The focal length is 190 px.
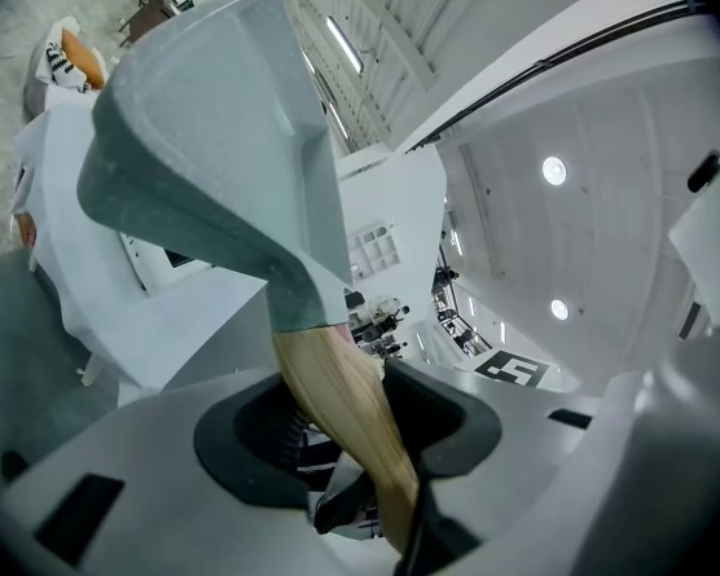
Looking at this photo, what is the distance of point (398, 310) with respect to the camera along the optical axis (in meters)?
5.011

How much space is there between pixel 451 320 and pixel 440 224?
175.13 inches

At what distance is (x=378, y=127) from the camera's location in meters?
2.954

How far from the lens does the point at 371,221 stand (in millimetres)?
4044

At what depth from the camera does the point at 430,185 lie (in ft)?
13.042

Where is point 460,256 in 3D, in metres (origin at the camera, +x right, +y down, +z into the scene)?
(5.150, -1.516, 9.330)

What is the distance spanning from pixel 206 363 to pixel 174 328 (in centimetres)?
11.2

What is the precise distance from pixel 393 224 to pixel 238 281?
157.53 inches

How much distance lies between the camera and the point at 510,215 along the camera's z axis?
5.100 m

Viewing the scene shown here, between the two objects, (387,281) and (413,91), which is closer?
(413,91)

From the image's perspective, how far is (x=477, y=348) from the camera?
644.6 centimetres

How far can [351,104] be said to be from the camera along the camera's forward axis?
3612 mm

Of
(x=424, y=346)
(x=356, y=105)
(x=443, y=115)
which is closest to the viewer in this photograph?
(x=443, y=115)

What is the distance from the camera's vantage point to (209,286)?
42.8 centimetres

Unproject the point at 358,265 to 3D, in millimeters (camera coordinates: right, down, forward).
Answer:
(-42, -490, 4305)

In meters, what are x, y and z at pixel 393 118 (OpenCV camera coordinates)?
(0.604, -2.854, 2.581)

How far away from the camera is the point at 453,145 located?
5400mm

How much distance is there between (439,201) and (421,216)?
2.001ft

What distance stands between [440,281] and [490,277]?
3568 millimetres

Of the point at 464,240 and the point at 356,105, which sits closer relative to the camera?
the point at 356,105

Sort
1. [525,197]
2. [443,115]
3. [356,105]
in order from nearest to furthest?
1. [443,115]
2. [356,105]
3. [525,197]

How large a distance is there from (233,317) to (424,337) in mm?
7419

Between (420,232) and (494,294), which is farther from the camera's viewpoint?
(494,294)
